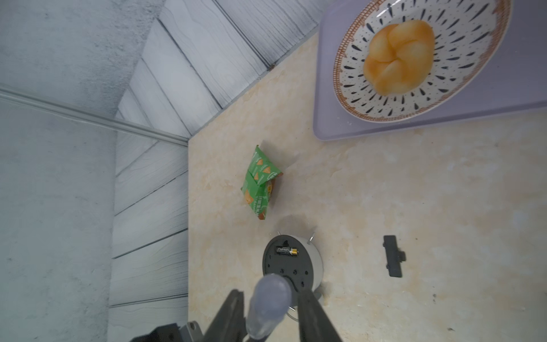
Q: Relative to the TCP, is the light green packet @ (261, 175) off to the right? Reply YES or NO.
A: NO
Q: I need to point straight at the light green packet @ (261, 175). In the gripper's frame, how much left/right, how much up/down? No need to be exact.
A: Move the gripper 1 in left and 3 in down.
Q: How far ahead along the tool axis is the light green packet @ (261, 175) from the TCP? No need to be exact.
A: Around 13 in to go.
